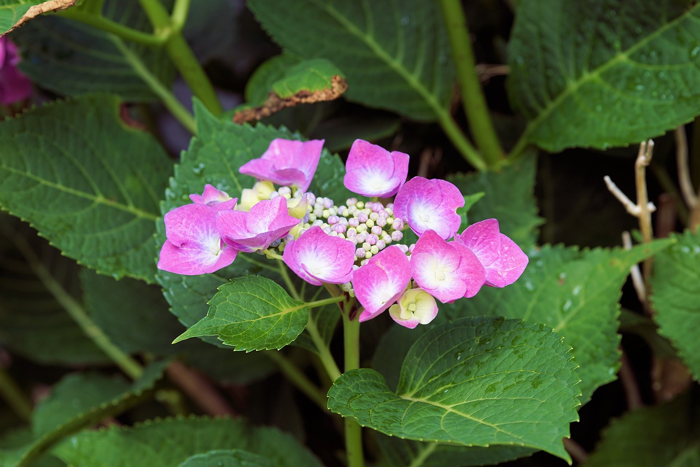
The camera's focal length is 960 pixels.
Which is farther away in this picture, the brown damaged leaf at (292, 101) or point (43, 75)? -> Point (43, 75).
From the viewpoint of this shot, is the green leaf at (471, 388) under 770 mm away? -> Yes.
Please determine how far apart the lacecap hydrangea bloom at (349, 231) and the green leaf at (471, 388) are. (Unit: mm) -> Approx. 65 mm.
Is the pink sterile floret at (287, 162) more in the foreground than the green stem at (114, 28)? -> Yes.
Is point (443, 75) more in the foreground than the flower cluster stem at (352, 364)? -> No.
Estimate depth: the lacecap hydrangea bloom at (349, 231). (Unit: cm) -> Approx. 32.0 cm.
